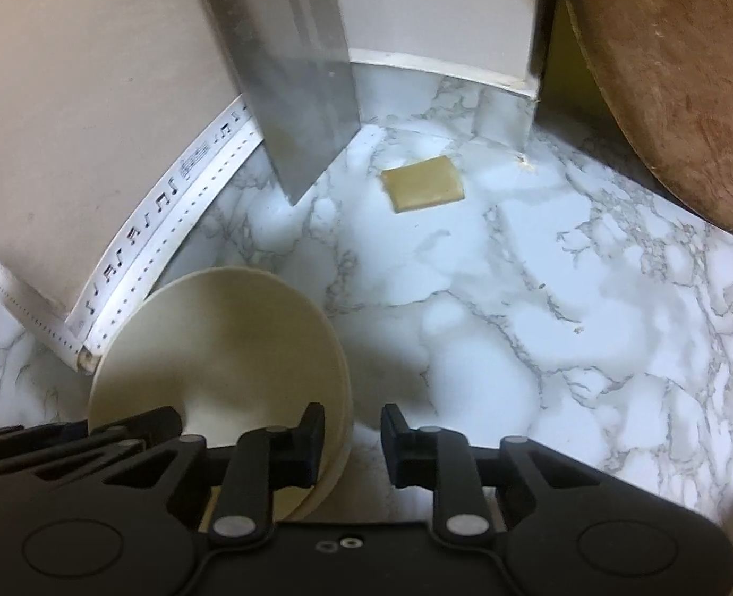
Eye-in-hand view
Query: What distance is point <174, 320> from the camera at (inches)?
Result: 6.0 inches
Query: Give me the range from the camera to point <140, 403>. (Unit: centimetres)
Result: 14.4 centimetres
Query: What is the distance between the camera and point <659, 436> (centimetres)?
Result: 15.7 centimetres
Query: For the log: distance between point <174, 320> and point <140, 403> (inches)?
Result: 1.5 inches
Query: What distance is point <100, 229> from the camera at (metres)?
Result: 0.145 metres
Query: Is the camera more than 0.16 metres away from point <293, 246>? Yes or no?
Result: yes
